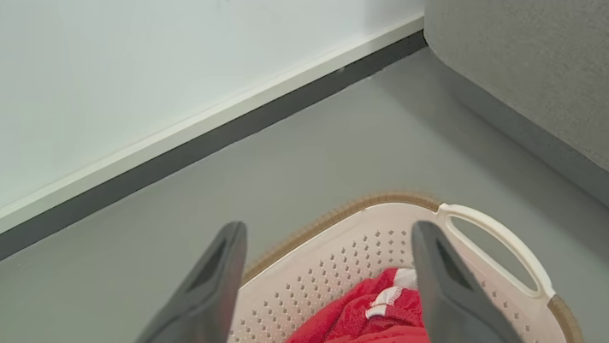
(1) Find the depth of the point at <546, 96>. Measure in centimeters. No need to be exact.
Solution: 42 centimeters.
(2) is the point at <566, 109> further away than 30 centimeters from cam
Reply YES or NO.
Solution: YES.
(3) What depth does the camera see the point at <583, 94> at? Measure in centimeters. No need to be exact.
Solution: 39 centimeters.
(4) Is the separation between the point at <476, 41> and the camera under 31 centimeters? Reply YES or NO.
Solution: NO.
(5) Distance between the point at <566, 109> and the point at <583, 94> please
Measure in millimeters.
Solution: 24 millimeters.
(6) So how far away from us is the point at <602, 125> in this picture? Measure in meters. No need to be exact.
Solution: 0.38 meters.
